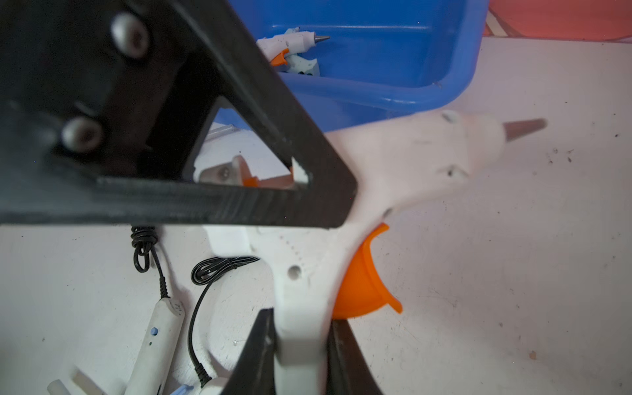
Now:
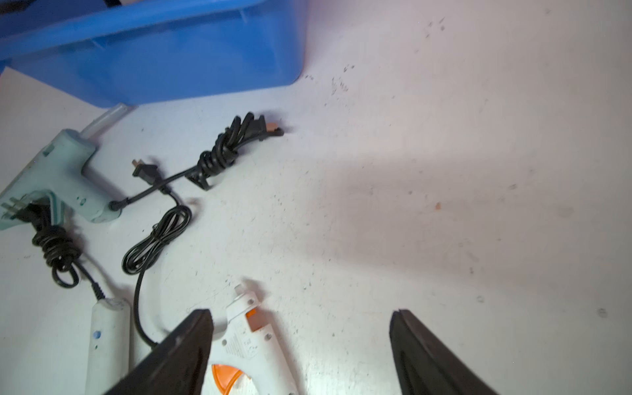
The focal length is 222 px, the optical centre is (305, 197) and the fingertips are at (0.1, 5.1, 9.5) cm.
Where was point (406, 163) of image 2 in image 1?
[502, 290]
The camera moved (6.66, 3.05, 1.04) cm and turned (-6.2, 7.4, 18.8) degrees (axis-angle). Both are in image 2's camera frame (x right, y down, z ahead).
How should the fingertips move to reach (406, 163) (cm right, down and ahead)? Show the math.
Match in image 1: (502, 290)
Lens distortion: small
Corrected for the turn = (502, 290) rotated by (6.2, -7.4, -18.8) degrees = (465, 201)
Shift in x = 465 - 406 = 59 px
Pixels from centre = 465 - 305 = 160 px
Depth = (focal length * move right - pixels from centre * move ahead) / shift = (222 * 6.66 - 160 * 1.04) / 59 = (1478.52 - 166.4) / 59 = 1312.12 / 59 = 22.2 cm
Right of the camera: about 10.2 cm
Down from the camera: about -3.2 cm
Offset = (right, down, depth) - fingertips = (10.2, -3.2, 22.2) - (0.1, 5.1, 9.5) = (10.1, -8.3, 12.7) cm
Is that point where the fingertips would close? no
